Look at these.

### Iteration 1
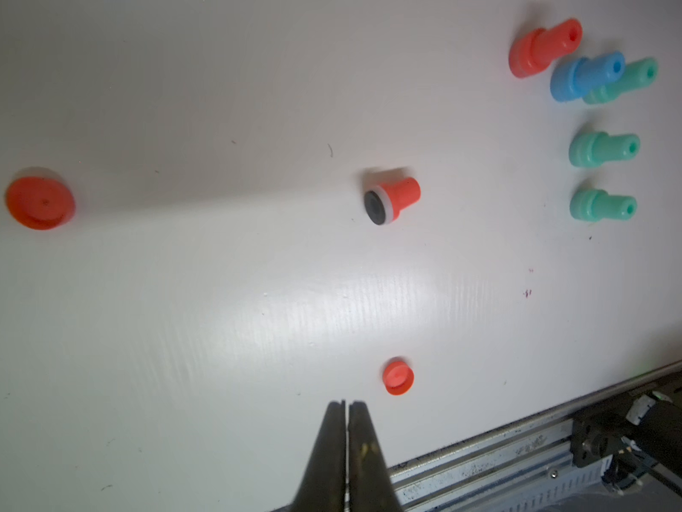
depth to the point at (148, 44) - 0.157m.
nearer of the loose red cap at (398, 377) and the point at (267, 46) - The point at (267, 46).
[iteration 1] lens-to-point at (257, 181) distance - 0.185m.

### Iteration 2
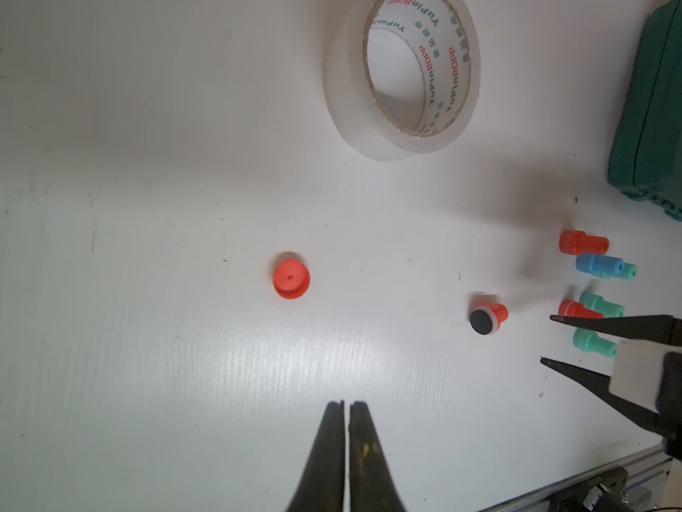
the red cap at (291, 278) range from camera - 0.207m.
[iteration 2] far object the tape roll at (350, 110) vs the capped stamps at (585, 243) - The capped stamps.
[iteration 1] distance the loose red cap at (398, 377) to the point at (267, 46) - 0.245m.
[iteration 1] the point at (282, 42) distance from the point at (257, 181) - 0.078m.
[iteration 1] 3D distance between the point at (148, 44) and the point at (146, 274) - 0.122m.
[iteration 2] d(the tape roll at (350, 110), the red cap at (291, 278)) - 0.112m.
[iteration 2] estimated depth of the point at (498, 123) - 0.259m.
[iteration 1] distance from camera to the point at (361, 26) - 0.178m.
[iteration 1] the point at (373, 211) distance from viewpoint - 0.193m.
